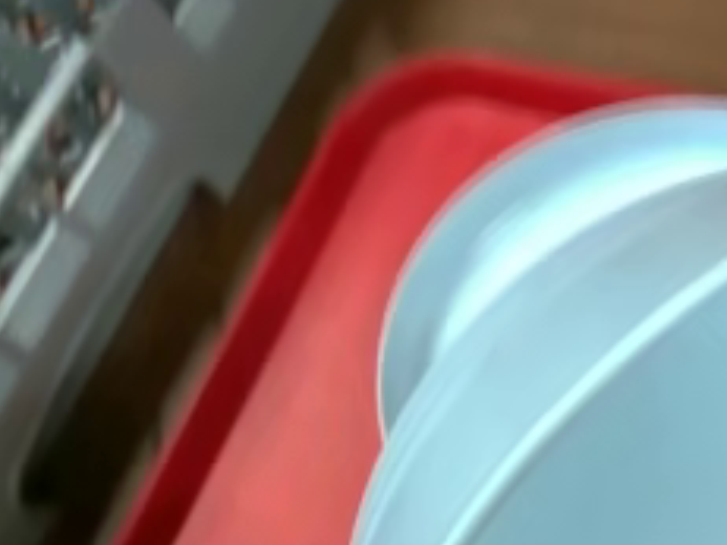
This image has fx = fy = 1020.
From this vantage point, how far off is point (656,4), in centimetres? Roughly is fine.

41 cm

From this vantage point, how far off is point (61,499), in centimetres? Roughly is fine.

40 cm

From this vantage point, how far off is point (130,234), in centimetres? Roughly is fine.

40 cm

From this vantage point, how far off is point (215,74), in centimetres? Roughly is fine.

41 cm

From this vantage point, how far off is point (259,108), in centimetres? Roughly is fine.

44 cm

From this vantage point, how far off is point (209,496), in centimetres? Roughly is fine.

38 cm

